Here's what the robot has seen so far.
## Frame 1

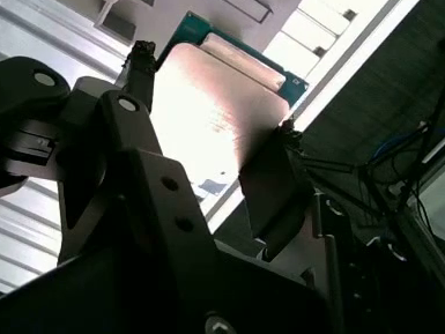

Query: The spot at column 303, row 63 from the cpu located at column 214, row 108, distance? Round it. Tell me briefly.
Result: Around 12 inches, point to point.
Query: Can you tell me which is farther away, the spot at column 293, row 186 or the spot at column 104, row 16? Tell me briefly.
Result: The more distant is the spot at column 104, row 16.
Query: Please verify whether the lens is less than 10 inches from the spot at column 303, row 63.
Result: no
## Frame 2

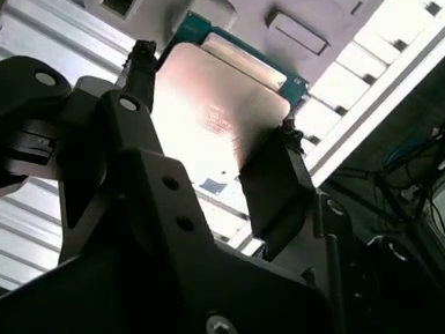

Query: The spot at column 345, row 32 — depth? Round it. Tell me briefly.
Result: That's 16 inches.
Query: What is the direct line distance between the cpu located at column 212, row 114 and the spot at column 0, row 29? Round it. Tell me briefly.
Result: About 13 inches.
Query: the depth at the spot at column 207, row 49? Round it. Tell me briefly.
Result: Around 5 inches.
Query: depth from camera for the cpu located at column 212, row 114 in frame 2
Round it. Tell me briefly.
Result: The cpu located at column 212, row 114 in frame 2 sits about 6 inches away.
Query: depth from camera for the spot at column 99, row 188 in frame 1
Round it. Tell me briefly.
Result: I'd say 4 inches.
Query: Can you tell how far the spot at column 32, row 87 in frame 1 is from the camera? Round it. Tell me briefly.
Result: Close to 4 inches.
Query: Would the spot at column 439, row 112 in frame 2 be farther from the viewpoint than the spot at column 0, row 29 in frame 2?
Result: yes
